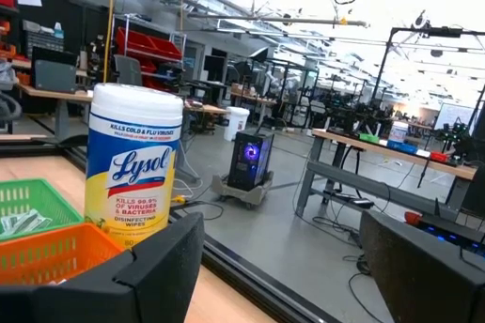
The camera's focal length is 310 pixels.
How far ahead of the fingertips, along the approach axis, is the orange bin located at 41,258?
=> Looks like 166 mm.
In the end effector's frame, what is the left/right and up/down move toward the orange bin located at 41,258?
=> Shift 230 mm left and 141 mm down.
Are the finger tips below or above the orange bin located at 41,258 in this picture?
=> The finger tips appear above the orange bin located at 41,258 in the picture.
